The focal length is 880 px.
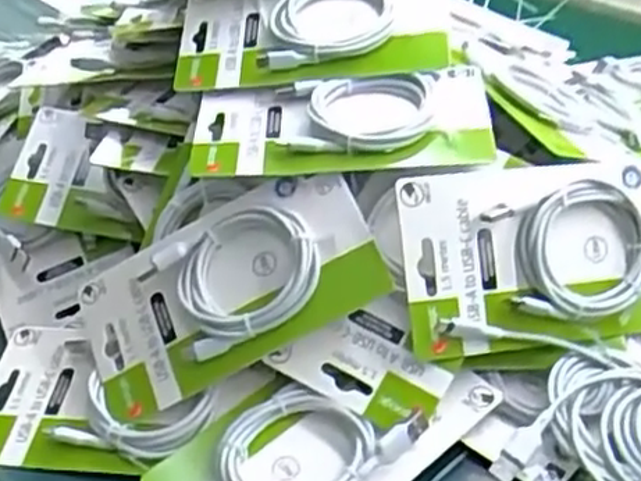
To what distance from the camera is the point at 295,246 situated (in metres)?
0.490

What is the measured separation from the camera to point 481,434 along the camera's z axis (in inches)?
18.96

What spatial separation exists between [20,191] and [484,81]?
334mm

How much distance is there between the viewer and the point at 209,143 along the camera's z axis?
53.2 centimetres

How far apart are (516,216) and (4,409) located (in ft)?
1.057

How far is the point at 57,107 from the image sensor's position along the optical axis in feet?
2.166

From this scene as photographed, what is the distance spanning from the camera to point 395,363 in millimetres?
484

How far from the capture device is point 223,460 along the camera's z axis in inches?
18.03

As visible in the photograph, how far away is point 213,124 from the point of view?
54.9 cm

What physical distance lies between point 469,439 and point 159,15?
37.6cm

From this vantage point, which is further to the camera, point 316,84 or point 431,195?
point 316,84

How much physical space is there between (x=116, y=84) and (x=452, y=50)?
24.3 cm

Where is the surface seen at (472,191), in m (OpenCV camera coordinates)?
(0.084, -0.027, 0.490)

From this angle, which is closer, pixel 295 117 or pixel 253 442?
pixel 253 442

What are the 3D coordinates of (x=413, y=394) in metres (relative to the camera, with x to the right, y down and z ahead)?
(0.051, 0.084, 0.482)

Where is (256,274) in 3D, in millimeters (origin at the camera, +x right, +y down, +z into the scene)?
(-37, 20, 504)

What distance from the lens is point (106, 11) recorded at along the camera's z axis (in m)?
0.757

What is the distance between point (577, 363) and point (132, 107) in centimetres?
34.8

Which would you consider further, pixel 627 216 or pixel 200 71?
pixel 200 71

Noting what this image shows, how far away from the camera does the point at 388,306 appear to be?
488 mm

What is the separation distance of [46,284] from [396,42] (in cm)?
29.0
